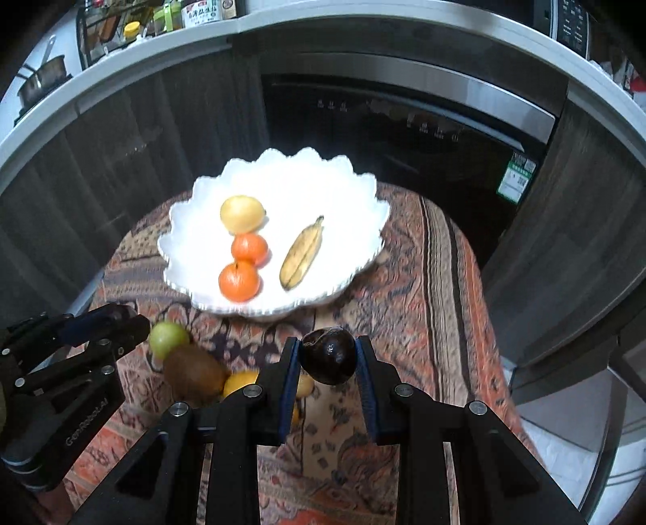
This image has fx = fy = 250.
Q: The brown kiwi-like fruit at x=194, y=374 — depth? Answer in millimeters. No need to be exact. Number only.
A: 187
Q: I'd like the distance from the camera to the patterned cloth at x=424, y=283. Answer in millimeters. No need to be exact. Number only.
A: 287
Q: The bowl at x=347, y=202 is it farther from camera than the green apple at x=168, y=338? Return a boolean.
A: True
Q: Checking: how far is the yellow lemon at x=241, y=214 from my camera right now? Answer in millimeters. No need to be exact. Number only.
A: 301
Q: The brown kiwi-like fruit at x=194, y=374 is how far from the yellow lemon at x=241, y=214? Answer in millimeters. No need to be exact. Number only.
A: 203
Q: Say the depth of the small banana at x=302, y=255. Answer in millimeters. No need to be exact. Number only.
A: 278
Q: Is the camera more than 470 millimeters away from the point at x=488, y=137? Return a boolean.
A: False
